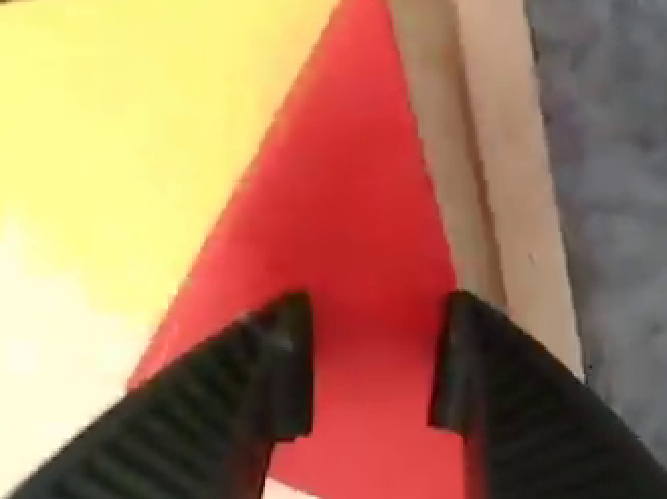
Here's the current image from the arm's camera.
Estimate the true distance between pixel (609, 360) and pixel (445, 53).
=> ~5.4 cm
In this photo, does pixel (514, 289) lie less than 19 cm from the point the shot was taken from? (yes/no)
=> Yes
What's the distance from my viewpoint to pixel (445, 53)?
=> The depth is 12.4 cm.
